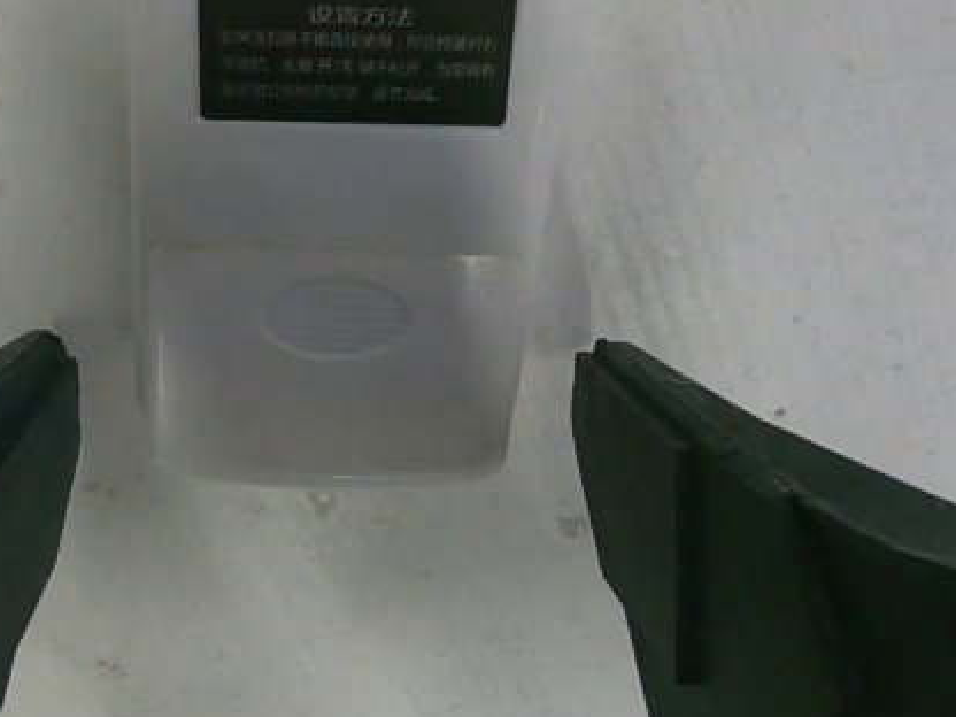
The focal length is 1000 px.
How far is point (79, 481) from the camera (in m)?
0.164
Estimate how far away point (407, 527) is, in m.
0.170
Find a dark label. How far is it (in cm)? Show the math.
Location: (327, 51)
Edges: (200, 47), (510, 59)
Apparent size = √((510 - 200)² + (59 - 47)²) = 310 px
True size ≈ 3.7 cm
Distance = focal length · true size / apparent size = 1000 · 3.7 / 310 = 11.9 cm
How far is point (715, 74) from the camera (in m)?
0.140
